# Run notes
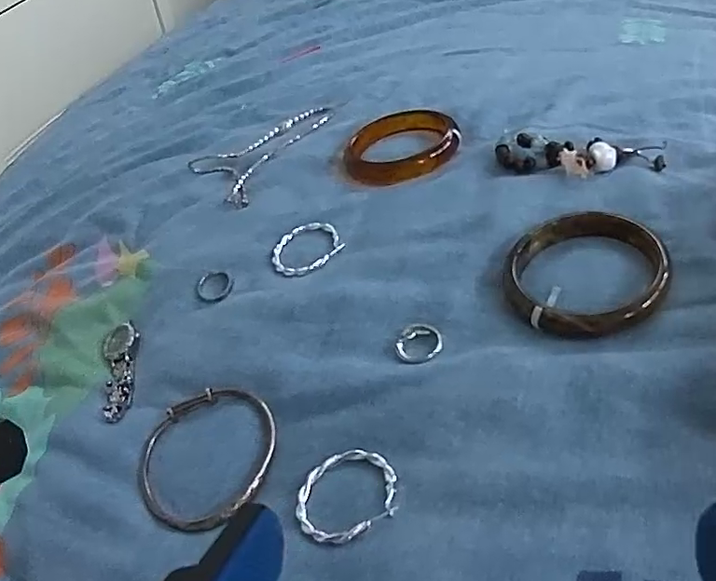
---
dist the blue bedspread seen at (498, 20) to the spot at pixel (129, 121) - 41 cm
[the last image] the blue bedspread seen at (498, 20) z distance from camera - 55 cm
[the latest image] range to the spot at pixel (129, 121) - 60 cm
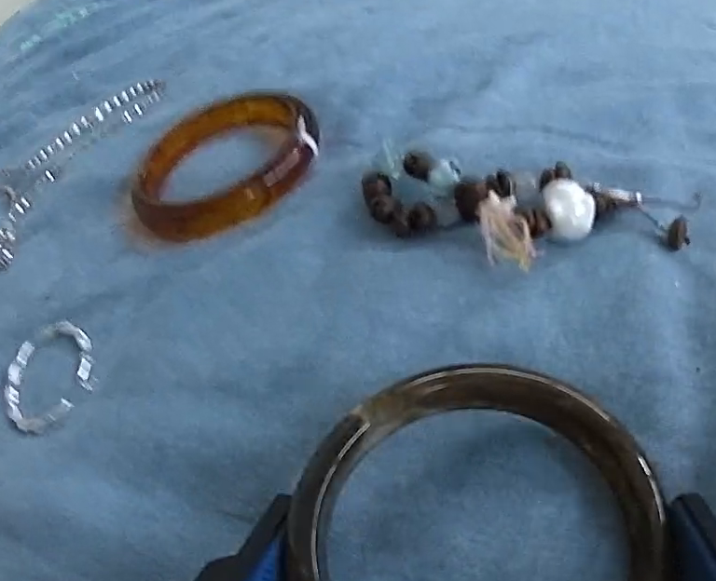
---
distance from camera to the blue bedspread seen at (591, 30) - 25 cm
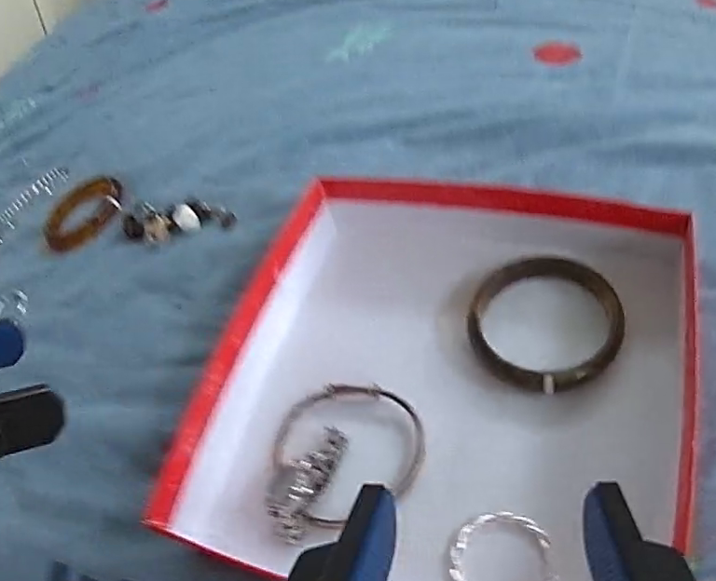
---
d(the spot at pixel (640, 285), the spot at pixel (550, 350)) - 6 cm
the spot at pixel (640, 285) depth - 26 cm
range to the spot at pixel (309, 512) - 23 cm
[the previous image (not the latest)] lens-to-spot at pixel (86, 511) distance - 13 cm
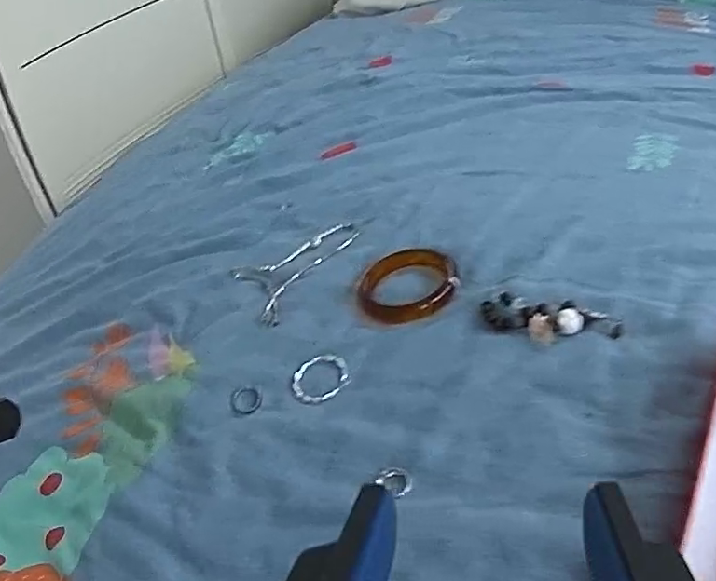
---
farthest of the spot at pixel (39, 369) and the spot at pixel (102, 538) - the spot at pixel (39, 369)
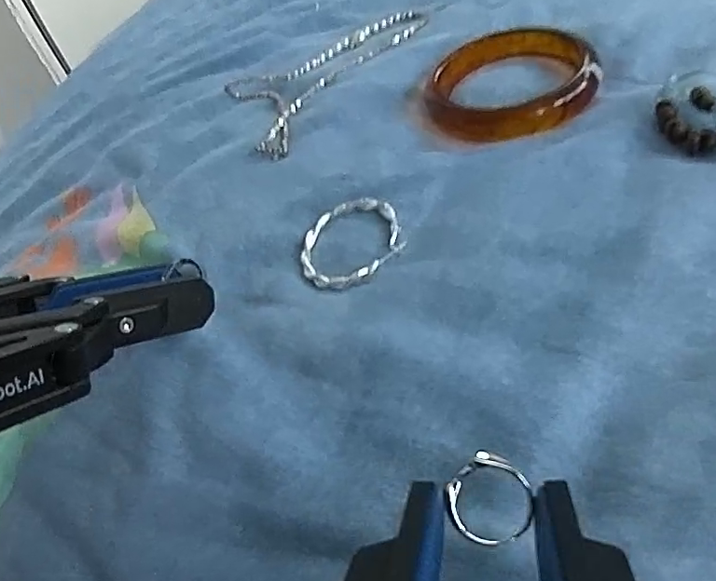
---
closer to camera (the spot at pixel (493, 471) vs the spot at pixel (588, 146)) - the spot at pixel (493, 471)
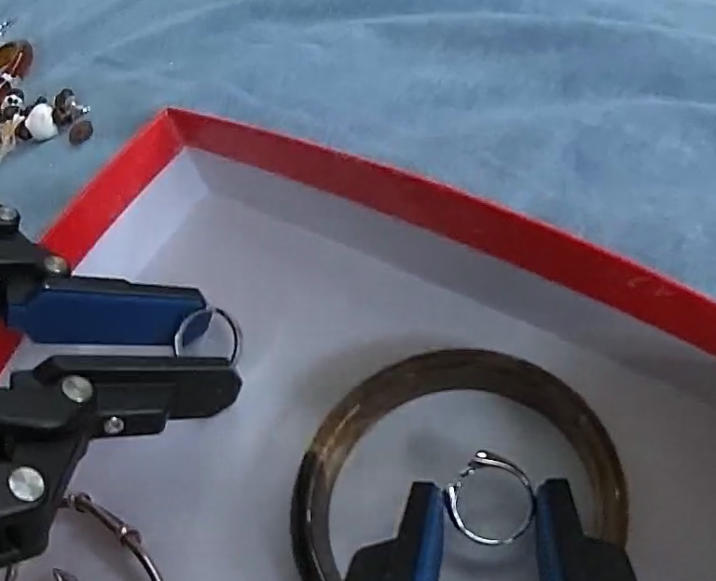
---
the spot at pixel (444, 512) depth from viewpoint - 12 cm
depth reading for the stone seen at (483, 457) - 12 cm
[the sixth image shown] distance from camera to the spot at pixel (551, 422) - 12 cm
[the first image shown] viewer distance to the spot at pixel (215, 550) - 9 cm
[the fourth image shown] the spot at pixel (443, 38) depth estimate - 101 cm
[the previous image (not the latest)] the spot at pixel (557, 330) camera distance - 15 cm
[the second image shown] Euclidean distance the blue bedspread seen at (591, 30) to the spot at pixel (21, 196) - 29 cm
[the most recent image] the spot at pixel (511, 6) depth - 22 cm
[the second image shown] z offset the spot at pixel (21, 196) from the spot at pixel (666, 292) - 11 cm
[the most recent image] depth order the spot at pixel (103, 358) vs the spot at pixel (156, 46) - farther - the spot at pixel (156, 46)
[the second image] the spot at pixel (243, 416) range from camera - 14 cm
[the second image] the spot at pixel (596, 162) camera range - 17 cm
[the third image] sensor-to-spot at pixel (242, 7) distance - 73 cm
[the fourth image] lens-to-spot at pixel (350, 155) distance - 65 cm
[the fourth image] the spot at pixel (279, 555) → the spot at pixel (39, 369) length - 36 cm
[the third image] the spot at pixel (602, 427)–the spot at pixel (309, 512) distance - 13 cm
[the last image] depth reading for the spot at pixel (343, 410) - 13 cm
